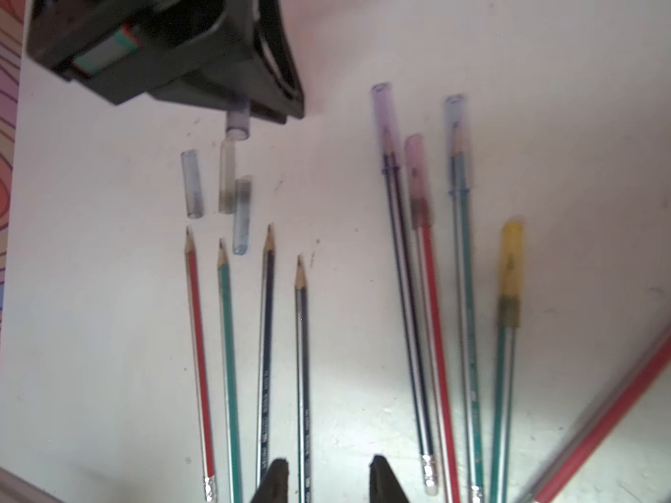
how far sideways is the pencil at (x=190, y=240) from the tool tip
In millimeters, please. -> Probably 108 mm left.
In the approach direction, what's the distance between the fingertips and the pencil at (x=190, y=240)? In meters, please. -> About 0.172 m along the axis.
